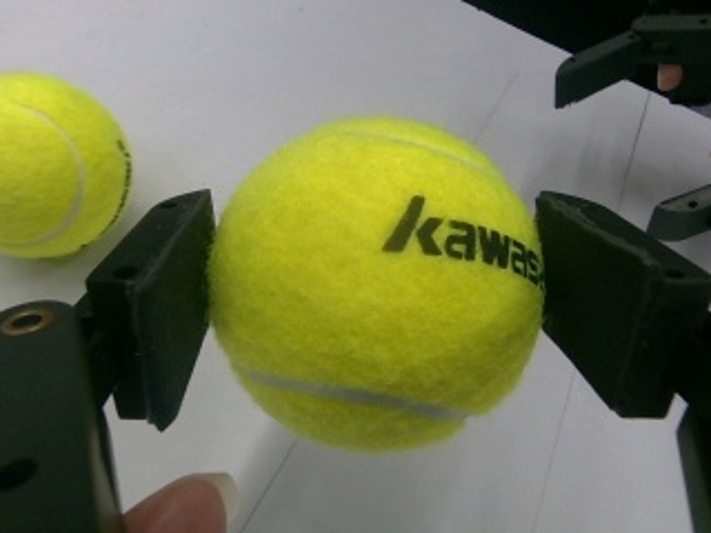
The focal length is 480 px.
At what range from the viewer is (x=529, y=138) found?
310 millimetres

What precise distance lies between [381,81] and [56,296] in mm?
224

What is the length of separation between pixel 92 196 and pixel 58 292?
4.6 centimetres

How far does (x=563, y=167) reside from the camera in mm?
301

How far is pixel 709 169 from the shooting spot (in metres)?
0.334

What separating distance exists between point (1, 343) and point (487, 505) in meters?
0.172

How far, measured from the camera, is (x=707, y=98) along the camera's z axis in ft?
0.807

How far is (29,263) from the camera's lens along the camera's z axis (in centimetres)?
18.9

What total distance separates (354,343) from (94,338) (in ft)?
0.128

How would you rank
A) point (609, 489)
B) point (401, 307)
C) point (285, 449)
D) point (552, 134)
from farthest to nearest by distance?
1. point (552, 134)
2. point (609, 489)
3. point (285, 449)
4. point (401, 307)

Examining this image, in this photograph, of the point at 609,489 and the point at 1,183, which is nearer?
the point at 1,183

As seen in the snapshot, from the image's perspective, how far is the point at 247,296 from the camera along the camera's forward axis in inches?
2.73

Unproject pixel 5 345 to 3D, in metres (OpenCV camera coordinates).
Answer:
(-0.047, 0.011, 0.063)

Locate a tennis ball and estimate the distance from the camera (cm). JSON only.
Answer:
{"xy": [376, 285], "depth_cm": 6.3}

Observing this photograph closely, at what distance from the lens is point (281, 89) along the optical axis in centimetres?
28.0

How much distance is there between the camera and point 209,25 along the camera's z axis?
0.980ft

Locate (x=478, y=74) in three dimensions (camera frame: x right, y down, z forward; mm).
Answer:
(86, -134, 338)

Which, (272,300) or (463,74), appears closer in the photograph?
(272,300)
